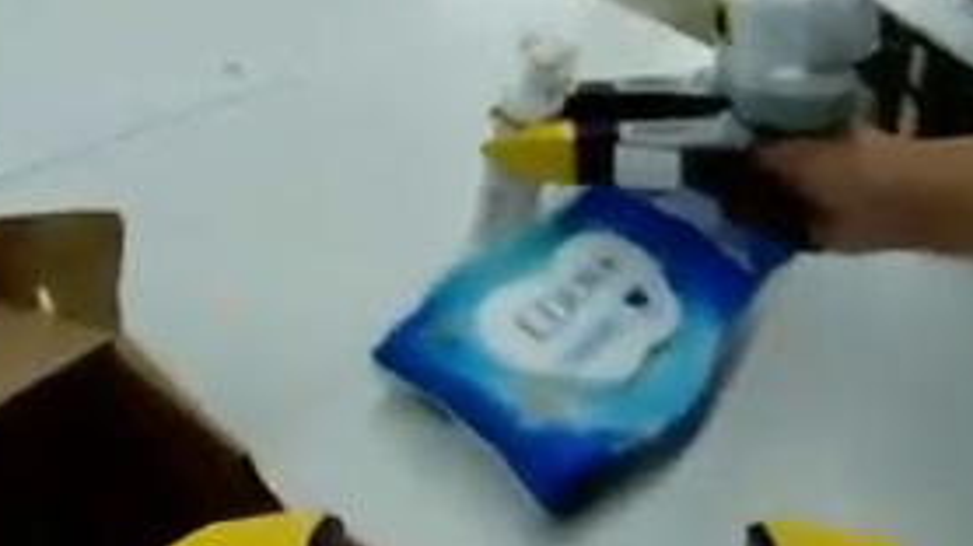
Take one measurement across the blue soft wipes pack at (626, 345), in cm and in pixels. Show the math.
True size ≈ 12.4 cm
Edges: (507, 241), (702, 412)
Apparent size = √((702 − 507)² + (412 − 241)²) = 259 px
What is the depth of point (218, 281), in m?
0.347
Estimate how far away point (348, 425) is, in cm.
29.9
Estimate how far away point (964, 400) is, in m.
0.403
